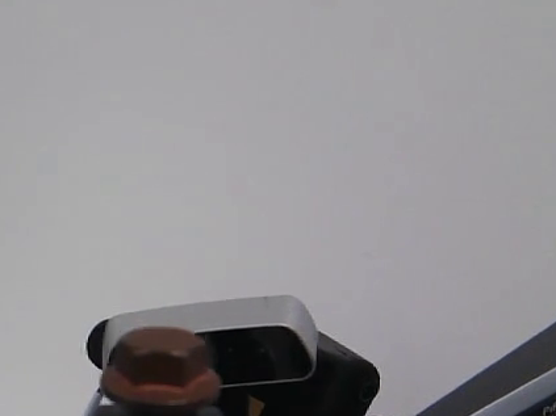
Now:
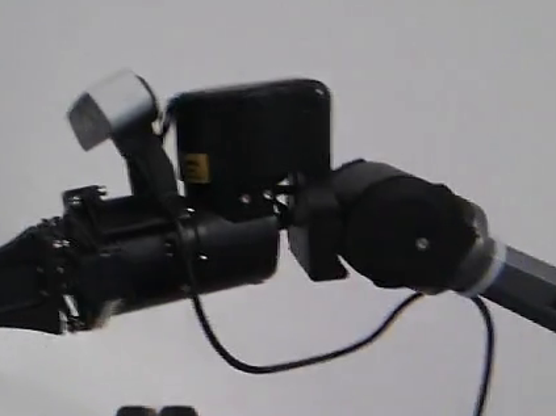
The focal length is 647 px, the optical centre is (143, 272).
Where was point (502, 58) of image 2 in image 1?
[261, 11]
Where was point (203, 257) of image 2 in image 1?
moved
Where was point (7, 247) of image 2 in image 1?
moved
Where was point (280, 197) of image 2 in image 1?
moved
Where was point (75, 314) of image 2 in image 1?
moved
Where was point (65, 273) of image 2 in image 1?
moved
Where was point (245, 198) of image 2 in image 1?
moved
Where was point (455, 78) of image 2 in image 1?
[225, 43]
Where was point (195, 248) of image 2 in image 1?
moved
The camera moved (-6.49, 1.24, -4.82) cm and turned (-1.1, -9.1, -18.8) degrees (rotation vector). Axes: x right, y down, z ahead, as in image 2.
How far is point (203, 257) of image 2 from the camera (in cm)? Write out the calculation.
Same point in image 1: it moved, so can't triangulate
Depth by eye ≈ 31.7 cm
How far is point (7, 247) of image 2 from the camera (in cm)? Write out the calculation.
Same point in image 1: it moved, so can't triangulate
Depth by eye ≈ 30.6 cm
